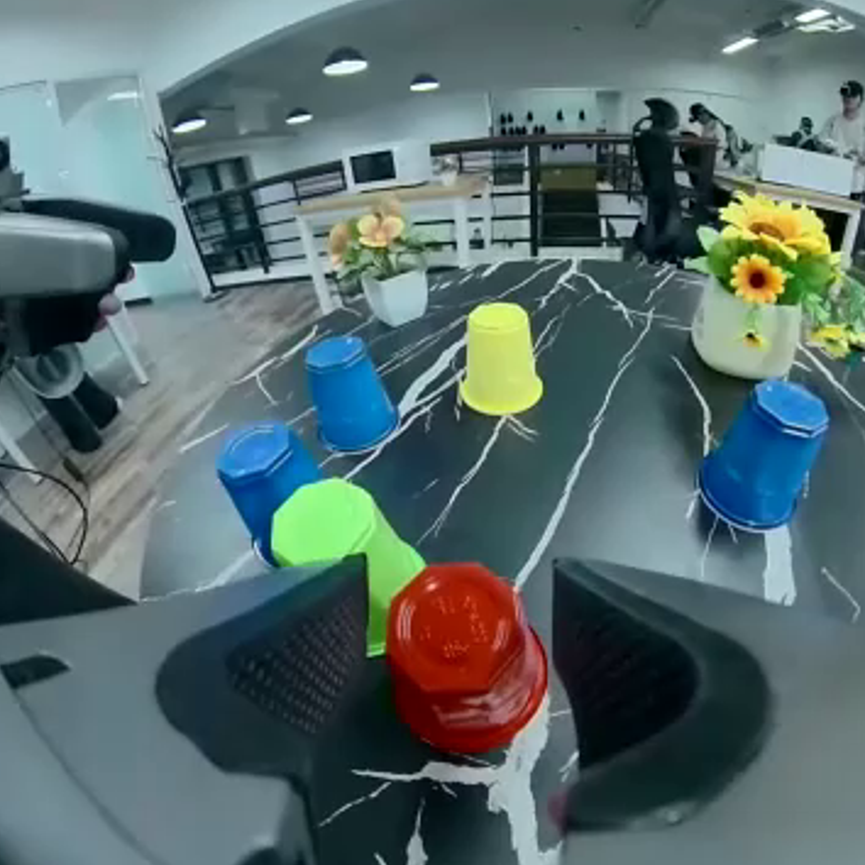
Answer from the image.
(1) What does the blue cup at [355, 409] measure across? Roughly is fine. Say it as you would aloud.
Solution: fifty-three millimetres
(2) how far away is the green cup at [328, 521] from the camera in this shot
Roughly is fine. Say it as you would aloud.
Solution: one hundred fifty millimetres
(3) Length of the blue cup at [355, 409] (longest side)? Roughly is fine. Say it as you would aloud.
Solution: ninety-one millimetres
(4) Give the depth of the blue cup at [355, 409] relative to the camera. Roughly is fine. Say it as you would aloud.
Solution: two hundred eighty-five millimetres
